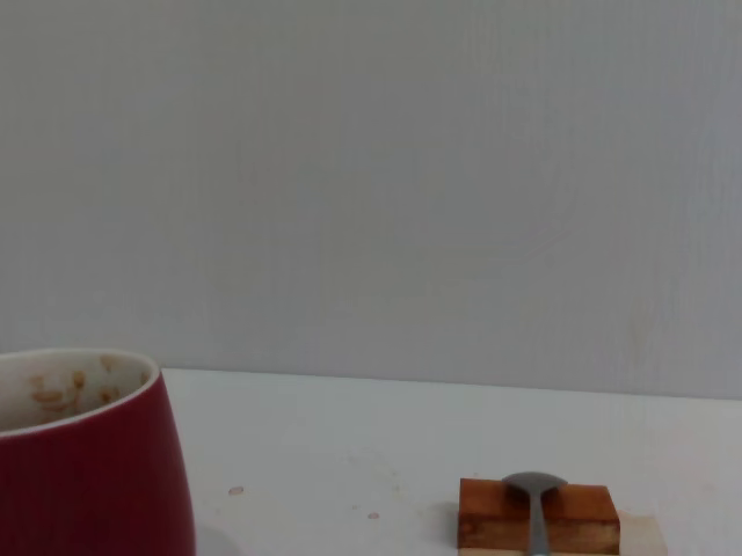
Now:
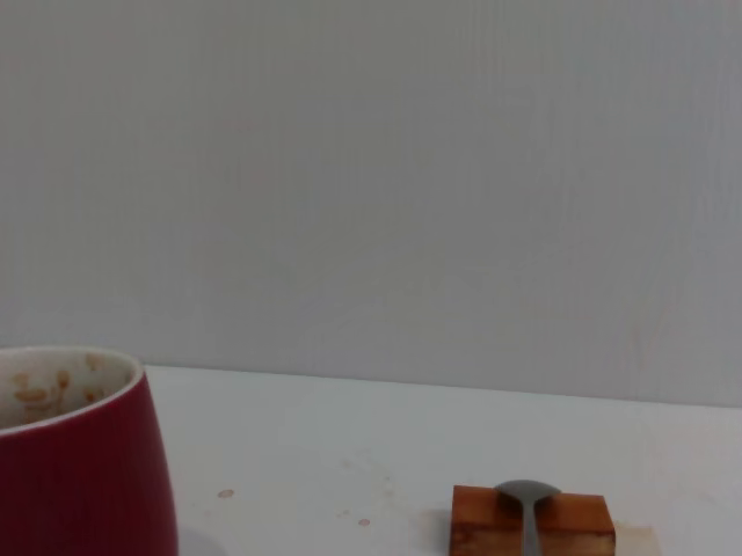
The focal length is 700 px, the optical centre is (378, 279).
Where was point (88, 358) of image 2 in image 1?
[103, 359]
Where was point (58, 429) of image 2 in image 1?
[80, 428]
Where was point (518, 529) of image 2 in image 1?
[526, 520]
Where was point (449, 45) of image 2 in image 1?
[447, 46]
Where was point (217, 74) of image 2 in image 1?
[218, 78]
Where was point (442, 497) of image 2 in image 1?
[449, 490]
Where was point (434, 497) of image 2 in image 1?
[441, 491]
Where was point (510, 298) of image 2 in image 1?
[511, 294]
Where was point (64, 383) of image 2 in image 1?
[80, 384]
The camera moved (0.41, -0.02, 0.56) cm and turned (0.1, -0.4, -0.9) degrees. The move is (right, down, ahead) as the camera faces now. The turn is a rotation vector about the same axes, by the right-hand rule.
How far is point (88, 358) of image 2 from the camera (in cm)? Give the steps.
In image 1: (103, 359)
Lens distortion: small
Corrected for the turn = (103, 359) rotated by (-0.1, 0.4, 0.9) degrees = (107, 356)
Parallax in x = 107 - 88 = 19 px
Pixels from centre = 107 - 378 = -271 px
Depth = (focal length * move right - pixels from centre * move ahead) / parallax = (700 * 0.41 - (-271) * 0.56) / 19 = (287 - (-151.76)) / 19 = 438.76 / 19 = 23.1 cm
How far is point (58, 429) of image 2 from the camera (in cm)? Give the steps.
In image 1: (80, 428)
Lens distortion: small
Corrected for the turn = (80, 428) rotated by (-0.1, 0.4, 0.9) degrees = (83, 424)
Parallax in x = 83 - 58 = 25 px
Pixels from centre = 83 - 378 = -295 px
Depth = (focal length * move right - pixels from centre * move ahead) / parallax = (700 * 0.41 - (-295) * 0.56) / 25 = (287 - (-165.2)) / 25 = 452.2 / 25 = 18.1 cm
